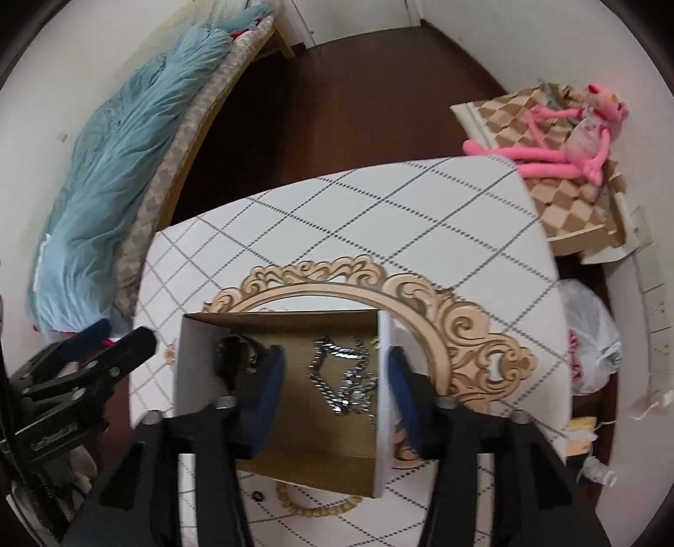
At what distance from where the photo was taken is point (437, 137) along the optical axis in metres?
0.801

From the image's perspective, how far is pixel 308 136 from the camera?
0.995 metres

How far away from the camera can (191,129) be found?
0.569 meters

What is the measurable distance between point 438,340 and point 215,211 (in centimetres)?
32.9

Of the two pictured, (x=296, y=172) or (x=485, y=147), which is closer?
(x=485, y=147)

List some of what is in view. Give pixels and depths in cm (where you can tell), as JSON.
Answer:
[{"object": "silver chain", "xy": [341, 379]}, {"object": "plastic bag", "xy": [594, 341]}, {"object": "beige bead bracelet", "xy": [312, 507]}, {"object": "dark watch", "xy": [234, 358], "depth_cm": 23.7}, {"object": "small dark ring", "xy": [256, 495]}]

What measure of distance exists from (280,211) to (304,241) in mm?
57

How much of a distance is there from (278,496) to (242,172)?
46.67 inches

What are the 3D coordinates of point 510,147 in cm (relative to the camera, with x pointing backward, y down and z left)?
(-43.7, -32.3, -40.8)

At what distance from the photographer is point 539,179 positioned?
1.340ft

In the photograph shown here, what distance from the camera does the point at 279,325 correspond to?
0.701ft

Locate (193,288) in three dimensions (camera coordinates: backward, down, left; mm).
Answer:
(-305, 3, 185)

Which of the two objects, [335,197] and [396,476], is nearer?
[396,476]

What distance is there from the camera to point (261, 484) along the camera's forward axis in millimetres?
202

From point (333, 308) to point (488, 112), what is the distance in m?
0.663

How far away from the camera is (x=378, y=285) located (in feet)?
0.752

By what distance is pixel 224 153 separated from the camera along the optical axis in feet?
3.817

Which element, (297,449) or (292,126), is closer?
(297,449)
